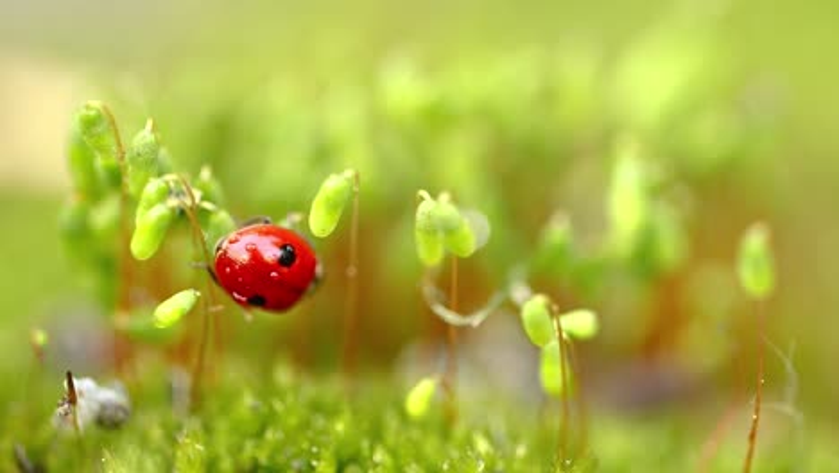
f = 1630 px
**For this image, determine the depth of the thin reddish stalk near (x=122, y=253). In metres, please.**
The distance between the lens and the thin reddish stalk near (x=122, y=253) is 0.080 metres.

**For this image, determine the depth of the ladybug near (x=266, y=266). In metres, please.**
The distance between the lens and the ladybug near (x=266, y=266) is 0.071 metres.

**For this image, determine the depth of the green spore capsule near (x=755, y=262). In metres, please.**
The distance between the lens and the green spore capsule near (x=755, y=262) is 0.078 metres.

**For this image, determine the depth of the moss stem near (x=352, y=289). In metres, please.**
The distance between the lens and the moss stem near (x=352, y=289) is 0.079 metres.

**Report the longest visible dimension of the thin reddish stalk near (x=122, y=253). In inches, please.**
The actual length of the thin reddish stalk near (x=122, y=253) is close to 0.6 inches.

